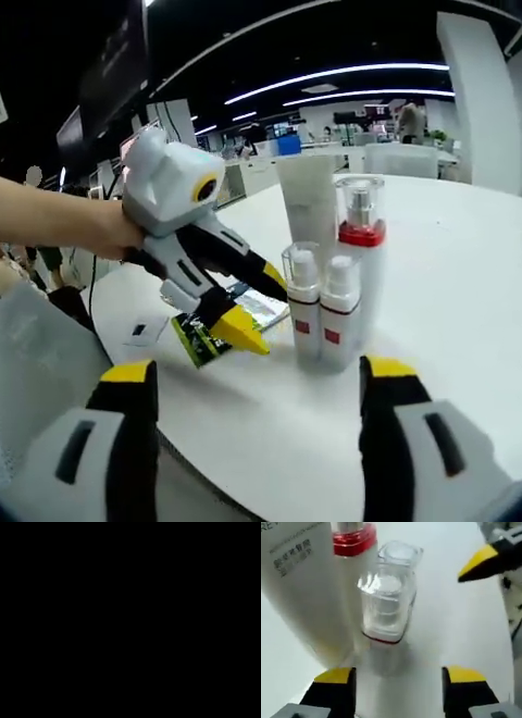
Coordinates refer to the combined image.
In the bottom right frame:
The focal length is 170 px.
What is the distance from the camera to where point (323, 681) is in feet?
0.29

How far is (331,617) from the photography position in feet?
0.35

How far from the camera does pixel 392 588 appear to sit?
85mm

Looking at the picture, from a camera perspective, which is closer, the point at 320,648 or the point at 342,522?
the point at 342,522

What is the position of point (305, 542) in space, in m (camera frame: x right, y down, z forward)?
(-0.040, -0.034, 0.063)

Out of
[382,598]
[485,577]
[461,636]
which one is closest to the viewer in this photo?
[382,598]

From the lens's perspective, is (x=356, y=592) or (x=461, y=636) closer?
(x=356, y=592)

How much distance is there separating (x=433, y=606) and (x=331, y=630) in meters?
0.17

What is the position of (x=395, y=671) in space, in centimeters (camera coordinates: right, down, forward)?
(0.5, 5.7, 17.8)

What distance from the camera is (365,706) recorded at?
0.15 metres

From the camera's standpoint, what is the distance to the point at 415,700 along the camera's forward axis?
159 mm

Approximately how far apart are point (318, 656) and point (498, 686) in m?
0.20

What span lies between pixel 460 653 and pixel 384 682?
9.8 cm

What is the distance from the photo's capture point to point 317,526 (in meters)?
0.07

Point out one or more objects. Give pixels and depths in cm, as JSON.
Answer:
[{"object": "red collar", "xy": [354, 542], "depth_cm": 9.9}, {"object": "tall white Revitalift tube", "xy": [286, 552], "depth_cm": 5.5}]

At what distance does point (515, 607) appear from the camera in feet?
4.03

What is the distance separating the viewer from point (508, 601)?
1.26 metres

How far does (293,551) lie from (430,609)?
202mm
